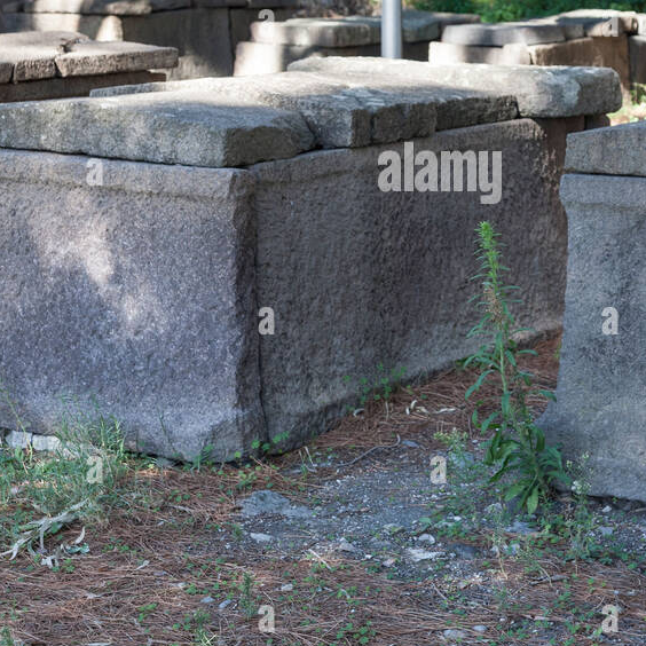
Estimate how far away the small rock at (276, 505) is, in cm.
374.2
